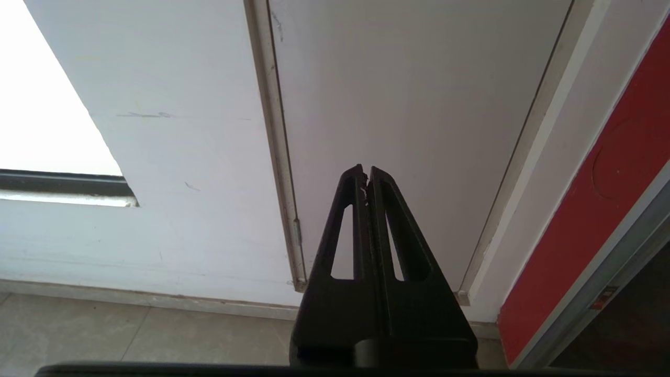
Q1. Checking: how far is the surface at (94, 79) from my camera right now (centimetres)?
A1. 69.4cm.

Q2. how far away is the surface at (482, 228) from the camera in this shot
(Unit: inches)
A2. 35.0in.

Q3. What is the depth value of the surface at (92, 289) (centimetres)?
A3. 127.6cm.

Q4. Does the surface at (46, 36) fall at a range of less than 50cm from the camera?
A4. No.

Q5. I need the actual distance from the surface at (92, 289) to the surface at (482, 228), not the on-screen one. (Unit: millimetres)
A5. 1379mm.

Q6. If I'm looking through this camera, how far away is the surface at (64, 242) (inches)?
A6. 43.4in.

